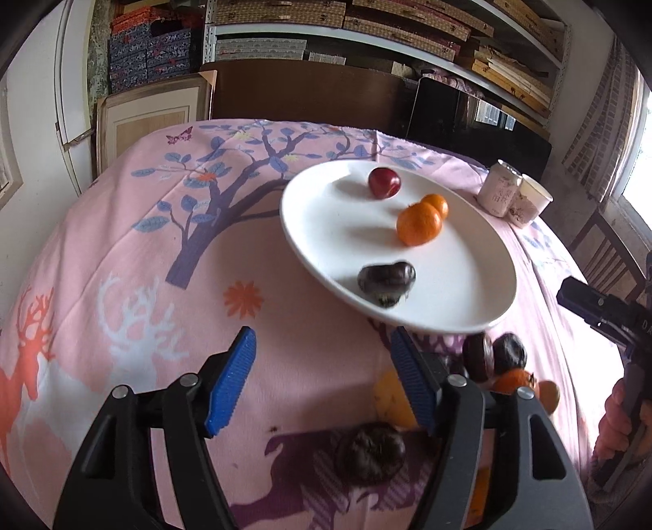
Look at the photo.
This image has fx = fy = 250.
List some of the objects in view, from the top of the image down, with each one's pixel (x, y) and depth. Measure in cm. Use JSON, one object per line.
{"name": "white can", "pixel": [497, 193], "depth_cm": 33.0}
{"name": "white paper cup", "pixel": [531, 198], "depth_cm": 30.1}
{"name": "orange tangerine", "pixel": [438, 202], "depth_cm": 26.3}
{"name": "orange tangerine", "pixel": [419, 223], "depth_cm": 22.6}
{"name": "white plate", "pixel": [466, 281], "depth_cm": 22.7}
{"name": "dark brown fruit", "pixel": [386, 284], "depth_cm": 16.8}
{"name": "dark brown fruit", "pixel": [509, 353], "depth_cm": 15.8}
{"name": "dark brown fruit", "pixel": [478, 356], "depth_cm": 14.5}
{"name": "yellow fruit", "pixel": [392, 406], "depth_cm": 11.9}
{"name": "dark brown fruit", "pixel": [370, 454], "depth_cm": 10.5}

